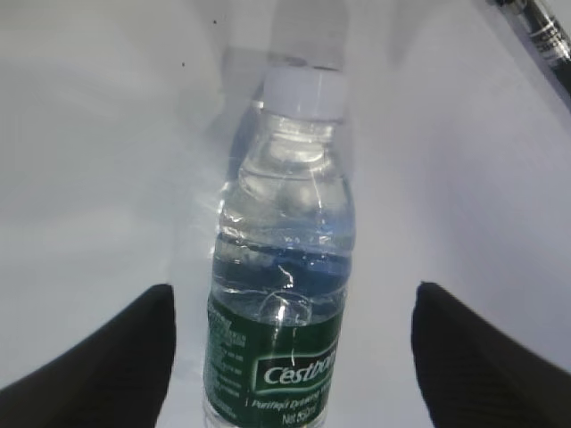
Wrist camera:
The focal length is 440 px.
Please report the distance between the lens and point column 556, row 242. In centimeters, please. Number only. 22.5
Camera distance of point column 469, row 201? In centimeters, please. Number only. 21.6
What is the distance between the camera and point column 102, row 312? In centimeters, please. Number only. 23.4
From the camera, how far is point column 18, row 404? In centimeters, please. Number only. 6.7
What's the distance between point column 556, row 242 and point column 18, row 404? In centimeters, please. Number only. 23.8
